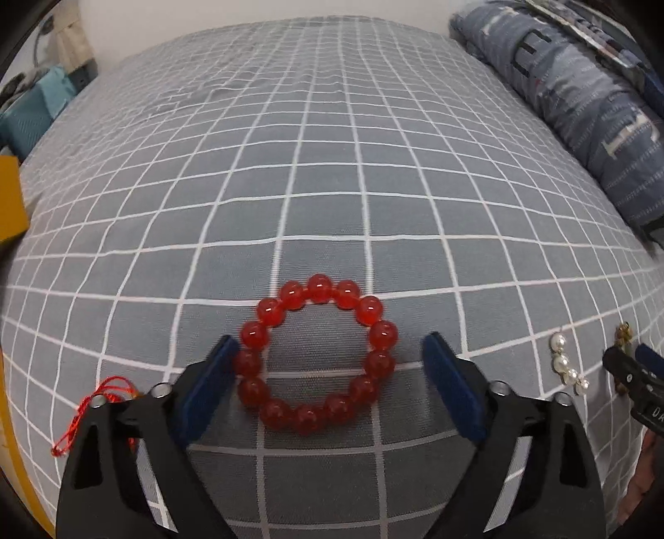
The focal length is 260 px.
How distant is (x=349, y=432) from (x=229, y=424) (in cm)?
5.2

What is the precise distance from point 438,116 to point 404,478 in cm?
36.3

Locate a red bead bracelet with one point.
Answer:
[316,359]

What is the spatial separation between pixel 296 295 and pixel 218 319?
41mm

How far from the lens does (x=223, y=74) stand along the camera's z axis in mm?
338

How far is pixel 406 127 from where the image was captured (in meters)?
0.235

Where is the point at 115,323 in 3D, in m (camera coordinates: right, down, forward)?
(-0.126, 0.030, 0.108)

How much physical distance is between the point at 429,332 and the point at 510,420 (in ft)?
0.224

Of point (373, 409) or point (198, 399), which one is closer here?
point (198, 399)

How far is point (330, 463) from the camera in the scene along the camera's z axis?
0.085 metres

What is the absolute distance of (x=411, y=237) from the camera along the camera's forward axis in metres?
0.148

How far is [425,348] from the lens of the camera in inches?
3.96

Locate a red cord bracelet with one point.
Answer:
[82, 414]

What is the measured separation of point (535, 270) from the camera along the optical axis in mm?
140

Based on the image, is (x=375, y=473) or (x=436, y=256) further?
(x=436, y=256)

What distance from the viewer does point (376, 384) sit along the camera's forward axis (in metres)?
0.100

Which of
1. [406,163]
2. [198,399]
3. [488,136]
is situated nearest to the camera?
[198,399]

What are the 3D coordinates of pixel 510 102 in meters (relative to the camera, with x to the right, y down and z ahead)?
(0.415, -0.391, 0.376)

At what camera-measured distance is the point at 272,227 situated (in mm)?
148
